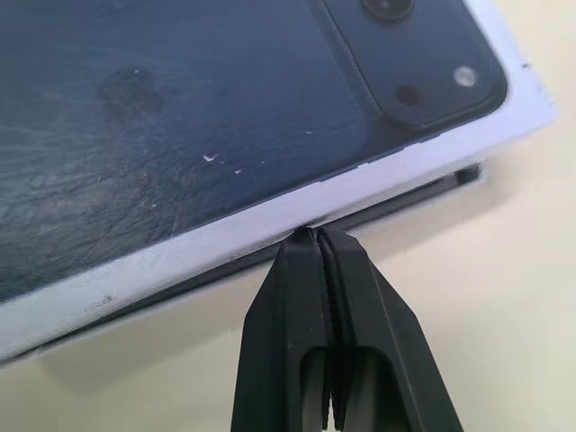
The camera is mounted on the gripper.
Along the camera's viewing axis, the surface at (x=41, y=83) is 97 millimeters out.
Of the surface at (x=350, y=244) and the surface at (x=433, y=114), nearest the camera position is the surface at (x=350, y=244).
In this image, the depth of the surface at (x=39, y=151) is roughly 93 millimeters.
